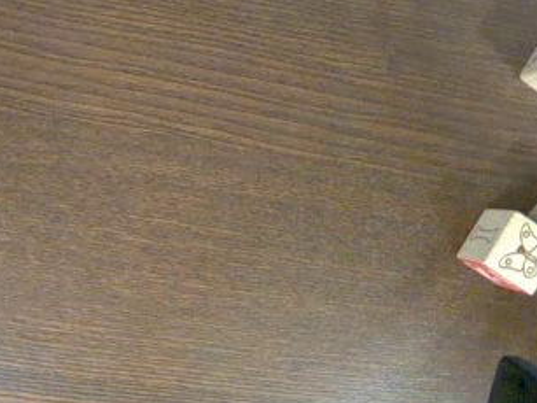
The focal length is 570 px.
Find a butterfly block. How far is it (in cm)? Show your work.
Position in the image: (511, 249)
Opposite edges: (492, 279), (529, 220)
Size in the image = sqrt((529 - 492)^2 + (279 - 220)^2) = 70 px
True size: about 3.4 cm
Depth = focal length * true size / size in the image = 570 * 3.4 / 70 = 27.7 cm
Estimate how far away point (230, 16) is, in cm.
29.4
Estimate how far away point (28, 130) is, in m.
0.288
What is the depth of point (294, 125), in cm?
29.5
